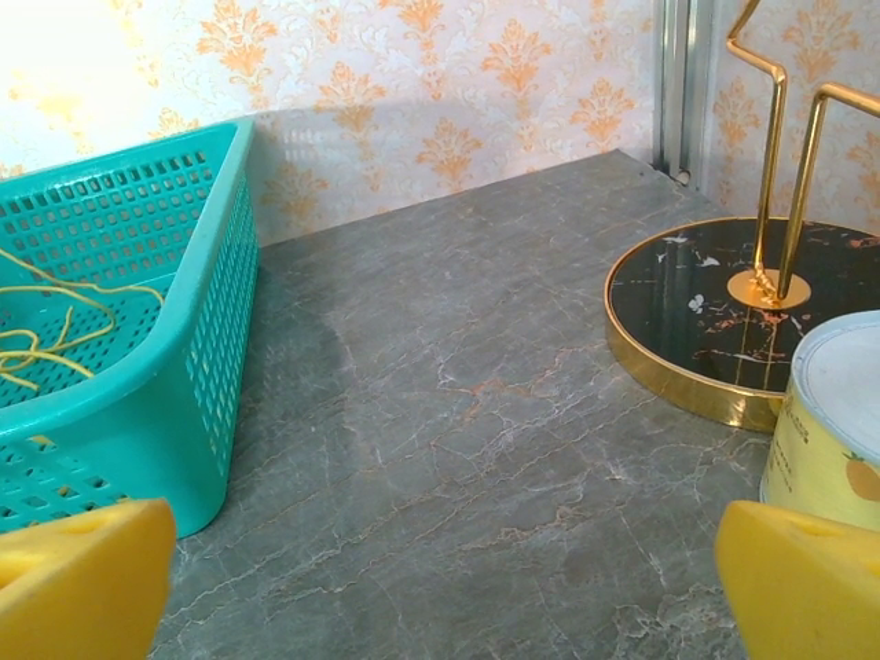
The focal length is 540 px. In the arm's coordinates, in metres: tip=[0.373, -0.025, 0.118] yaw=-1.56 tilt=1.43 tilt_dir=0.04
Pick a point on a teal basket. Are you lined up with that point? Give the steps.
Teal basket: at (154, 216)
Spot straight below the gripper: below the image
Error right in the image ~ -0.251 m
Error up in the image ~ 0.352 m
Image right, in the arm's axes = (cos(yaw), sin(yaw)) = (cos(-1.56), sin(-1.56)) = (0.011, -1.000)
Image up, in the arm's axes = (-sin(yaw), cos(yaw)) = (1.000, 0.011)
Move = error right * image right + error up * image up = -0.251 * (0.011, -1.000) + 0.352 * (1.000, 0.011) = (0.349, 0.255) m
Target = tip + move = (0.373, -0.025) + (0.349, 0.255) = (0.722, 0.230) m
Distance to move = sqrt(0.349**2 + 0.255**2) = 0.432 m
Lined up (within 0.02 m)? 0.432 >= 0.02, so no
